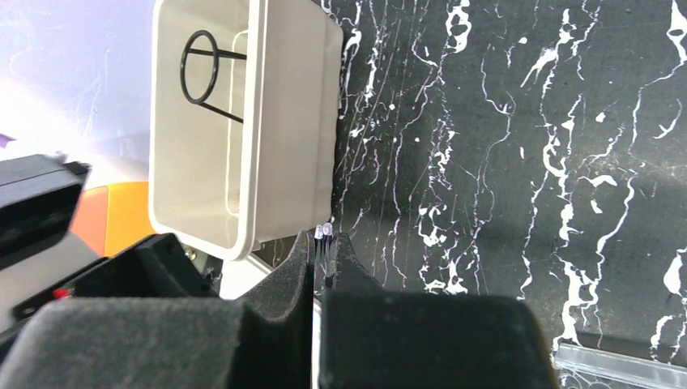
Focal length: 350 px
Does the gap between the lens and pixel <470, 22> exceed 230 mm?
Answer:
yes
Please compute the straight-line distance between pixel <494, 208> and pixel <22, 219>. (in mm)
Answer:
320 mm
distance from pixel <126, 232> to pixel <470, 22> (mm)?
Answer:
497 mm
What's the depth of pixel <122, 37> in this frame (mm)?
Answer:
646 mm
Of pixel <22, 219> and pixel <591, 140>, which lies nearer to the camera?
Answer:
pixel <22, 219>
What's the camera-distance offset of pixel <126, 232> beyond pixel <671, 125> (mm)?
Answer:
246 mm
